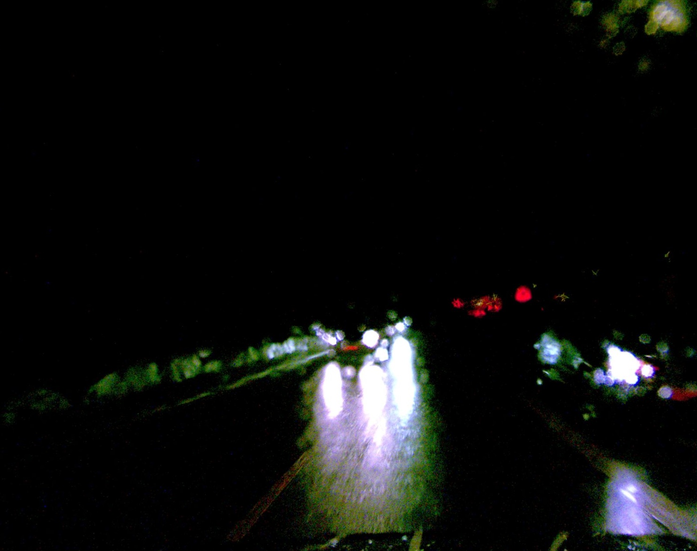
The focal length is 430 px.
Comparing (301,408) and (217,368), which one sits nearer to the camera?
(301,408)

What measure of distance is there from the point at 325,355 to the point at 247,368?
5641mm

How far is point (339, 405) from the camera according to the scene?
8.08m

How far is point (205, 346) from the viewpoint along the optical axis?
38.7 ft

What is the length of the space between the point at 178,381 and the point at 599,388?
9.00 m

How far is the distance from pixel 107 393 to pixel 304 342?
38.4ft

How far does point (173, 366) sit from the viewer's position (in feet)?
34.0

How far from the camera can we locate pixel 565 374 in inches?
239

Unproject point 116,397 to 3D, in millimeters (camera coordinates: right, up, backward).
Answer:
(-4216, -2264, -8499)

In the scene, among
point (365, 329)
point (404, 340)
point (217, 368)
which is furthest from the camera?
point (404, 340)

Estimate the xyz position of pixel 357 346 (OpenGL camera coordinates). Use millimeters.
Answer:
(301, -2501, -15153)

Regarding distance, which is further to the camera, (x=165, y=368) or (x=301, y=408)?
(x=165, y=368)

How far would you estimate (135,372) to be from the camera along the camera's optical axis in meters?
9.17

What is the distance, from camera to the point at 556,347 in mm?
6850

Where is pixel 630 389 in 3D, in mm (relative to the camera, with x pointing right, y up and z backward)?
(3377, -1355, -4606)

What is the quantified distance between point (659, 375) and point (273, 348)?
1340 cm

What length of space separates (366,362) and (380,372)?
2.75 metres

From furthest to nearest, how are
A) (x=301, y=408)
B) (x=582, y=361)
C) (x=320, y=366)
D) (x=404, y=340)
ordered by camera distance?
(x=404, y=340), (x=320, y=366), (x=301, y=408), (x=582, y=361)

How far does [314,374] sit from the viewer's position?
1281 cm

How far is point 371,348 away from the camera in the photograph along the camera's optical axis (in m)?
15.2

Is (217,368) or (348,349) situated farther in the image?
(348,349)

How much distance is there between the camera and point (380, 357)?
15810mm

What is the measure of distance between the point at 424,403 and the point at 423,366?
5.69 m
